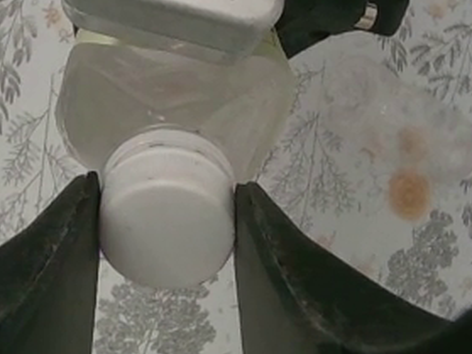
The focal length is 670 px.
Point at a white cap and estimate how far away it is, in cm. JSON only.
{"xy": [168, 197], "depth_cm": 13.6}
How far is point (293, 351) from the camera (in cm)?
7.4
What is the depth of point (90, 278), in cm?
12.7
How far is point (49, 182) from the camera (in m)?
0.473
